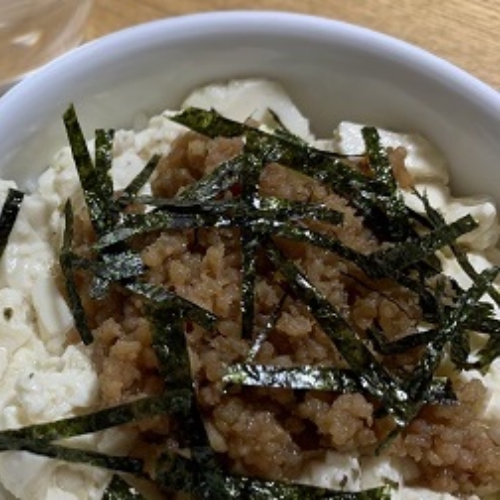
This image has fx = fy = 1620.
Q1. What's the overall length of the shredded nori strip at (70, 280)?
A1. 0.028 metres

